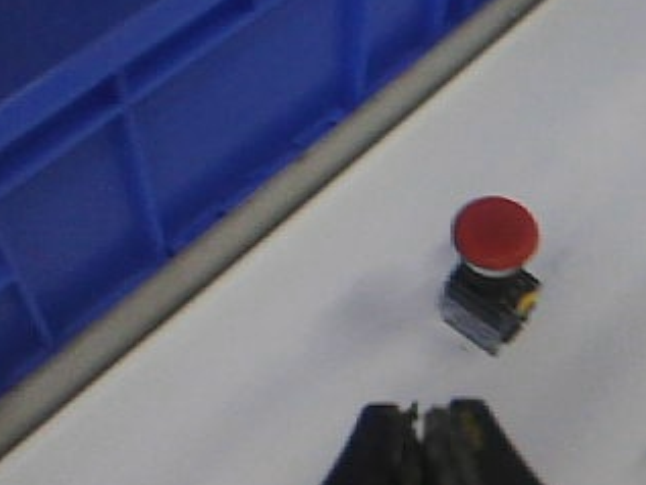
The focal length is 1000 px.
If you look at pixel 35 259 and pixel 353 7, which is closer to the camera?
pixel 35 259

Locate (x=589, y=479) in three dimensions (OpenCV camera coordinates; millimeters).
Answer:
(120, 107, 440)

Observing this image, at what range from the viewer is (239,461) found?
0.460m

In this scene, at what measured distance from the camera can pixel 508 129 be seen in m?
0.564

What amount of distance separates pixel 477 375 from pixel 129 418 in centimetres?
16.4

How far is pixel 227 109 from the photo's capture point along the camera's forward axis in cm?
44.7

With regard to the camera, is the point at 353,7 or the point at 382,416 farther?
the point at 353,7

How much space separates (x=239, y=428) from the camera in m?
0.469

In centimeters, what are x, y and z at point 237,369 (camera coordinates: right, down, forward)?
(-4.1, 6.1, 48.7)

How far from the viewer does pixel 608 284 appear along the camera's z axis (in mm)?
499

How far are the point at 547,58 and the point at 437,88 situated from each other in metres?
0.073

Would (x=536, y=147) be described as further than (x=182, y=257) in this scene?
Yes

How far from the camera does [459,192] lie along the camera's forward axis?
540 mm

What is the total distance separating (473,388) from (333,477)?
377mm

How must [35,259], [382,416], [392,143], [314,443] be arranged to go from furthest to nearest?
[392,143], [314,443], [35,259], [382,416]

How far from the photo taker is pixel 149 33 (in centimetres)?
36.4

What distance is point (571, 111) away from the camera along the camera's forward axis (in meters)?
0.569

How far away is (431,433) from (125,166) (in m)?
0.318

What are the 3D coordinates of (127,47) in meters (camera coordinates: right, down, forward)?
(-0.068, -0.068, 0.360)

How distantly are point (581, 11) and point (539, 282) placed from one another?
0.236 meters

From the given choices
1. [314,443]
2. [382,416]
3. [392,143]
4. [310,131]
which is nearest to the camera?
[382,416]

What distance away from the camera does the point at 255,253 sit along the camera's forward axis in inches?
20.66

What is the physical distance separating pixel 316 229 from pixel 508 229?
0.431 ft
